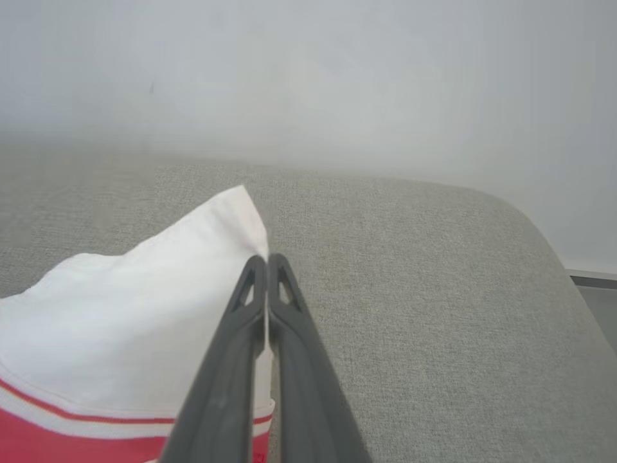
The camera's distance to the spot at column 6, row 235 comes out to 22.4 cm.
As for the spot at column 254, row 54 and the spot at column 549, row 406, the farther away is the spot at column 254, row 54.
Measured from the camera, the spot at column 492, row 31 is 36.9 cm away.
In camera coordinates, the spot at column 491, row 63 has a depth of 39.4 cm.
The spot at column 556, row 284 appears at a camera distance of 30.6 cm.
